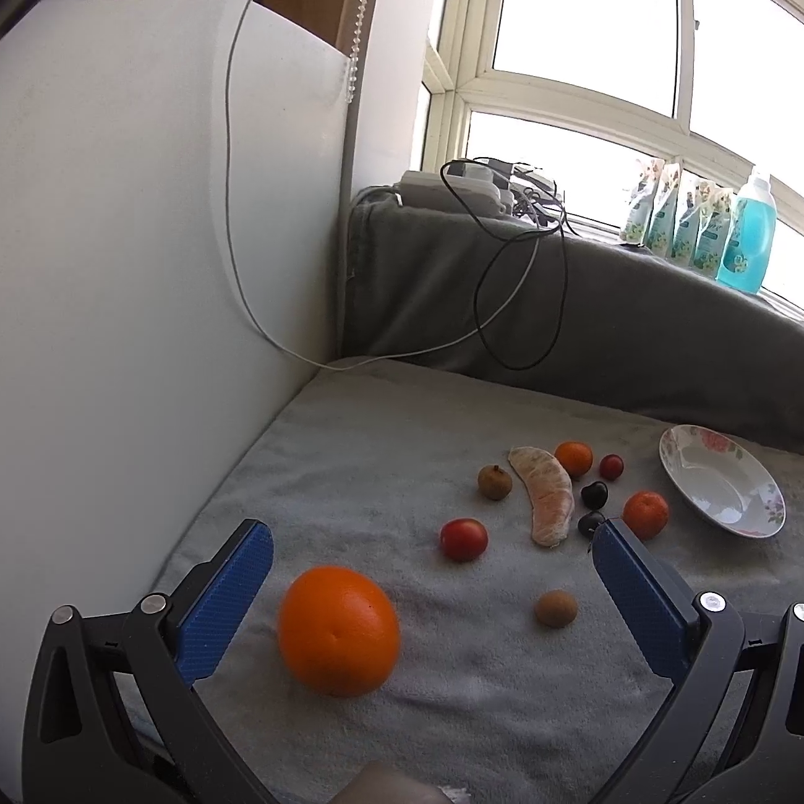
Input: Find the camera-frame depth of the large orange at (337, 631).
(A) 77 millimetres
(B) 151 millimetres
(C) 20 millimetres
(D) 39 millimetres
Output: (B) 151 millimetres
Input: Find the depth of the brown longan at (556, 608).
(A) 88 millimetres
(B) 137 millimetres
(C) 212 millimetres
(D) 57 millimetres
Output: (C) 212 millimetres
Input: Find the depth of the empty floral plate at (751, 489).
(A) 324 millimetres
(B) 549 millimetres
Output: (A) 324 millimetres
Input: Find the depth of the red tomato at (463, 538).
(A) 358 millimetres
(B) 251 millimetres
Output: (B) 251 millimetres
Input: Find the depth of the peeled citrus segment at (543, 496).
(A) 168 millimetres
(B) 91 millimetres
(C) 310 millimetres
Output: (C) 310 millimetres
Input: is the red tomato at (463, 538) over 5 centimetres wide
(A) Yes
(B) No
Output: (B) No
